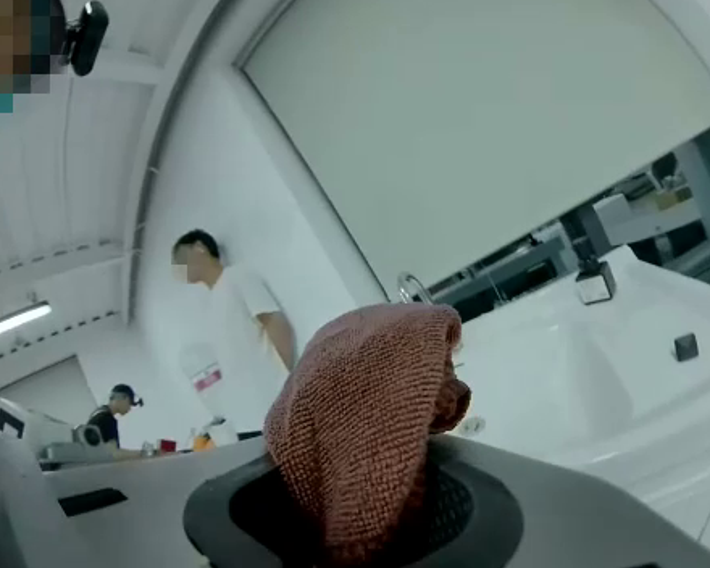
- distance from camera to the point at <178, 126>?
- Approximately 125.2 cm.
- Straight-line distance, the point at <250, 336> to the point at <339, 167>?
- Approximately 80.0 cm.
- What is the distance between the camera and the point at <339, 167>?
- Approximately 96.0 cm.
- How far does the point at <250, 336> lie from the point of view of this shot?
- Approximately 97.4 cm.
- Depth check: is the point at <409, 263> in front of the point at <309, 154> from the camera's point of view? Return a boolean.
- True
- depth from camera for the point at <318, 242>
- Approximately 87.0 cm.
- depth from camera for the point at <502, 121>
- Approximately 61.6 cm.
